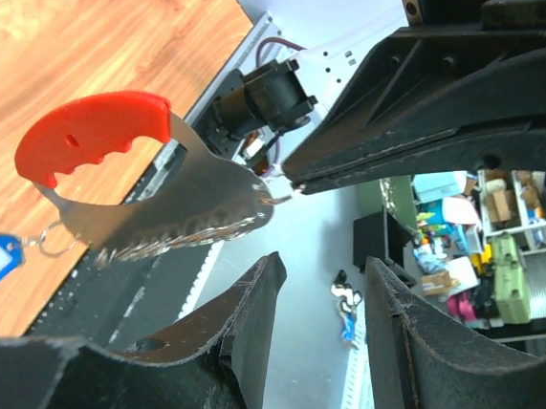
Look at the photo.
Q1. What's the z-distance of the surface at <442, 252> from the camera, in centimetres?
A1. 357.8 cm

Q2. Measure how far the surface at <10, 39> and the surface at <157, 187> are from each other. In centimetres, please.
A2. 18.8 cm

Q3. Give me the range from the camera to the surface at <377, 199>. In centimetres, please.
A3. 85.0 cm

Q4. Taking the surface at <10, 39> as the closer one, how much farther is the surface at <157, 187>, in centimetres?
A4. 7.9 cm

Q5. How far does the camera sit from the surface at <290, 214>, in centimetres?
A5. 68.3 cm

Q6. I'm trying to tell which is farther from the camera, the surface at <203, 64> or the surface at <505, 79>.
A6. The surface at <203, 64>

Q7. Give the 3D distance separating the surface at <377, 199> and the surface at <290, 214>. In centimetres, please.
A7. 25.4 cm

